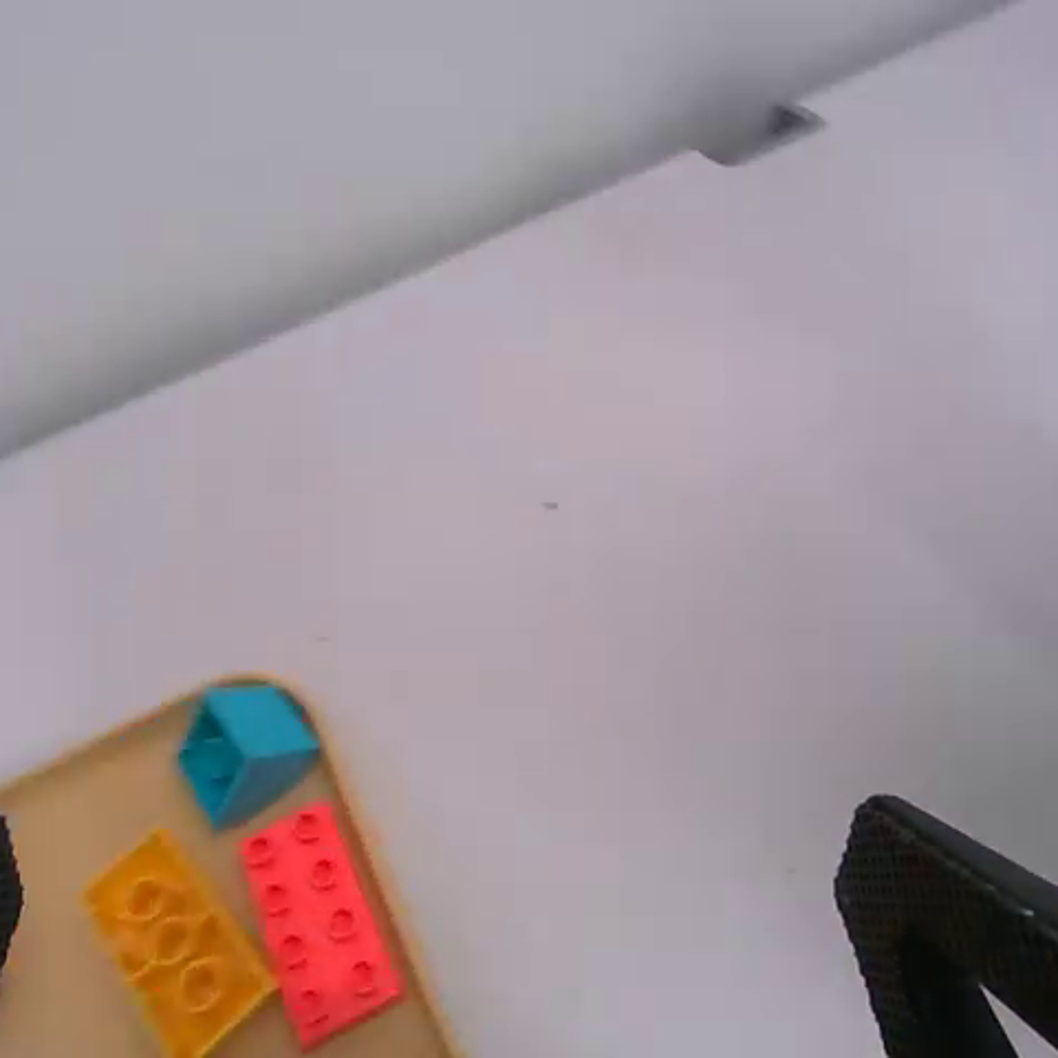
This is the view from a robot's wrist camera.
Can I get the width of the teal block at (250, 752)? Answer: Roughly 45 mm.
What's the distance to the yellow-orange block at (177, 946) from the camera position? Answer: Roughly 246 mm.
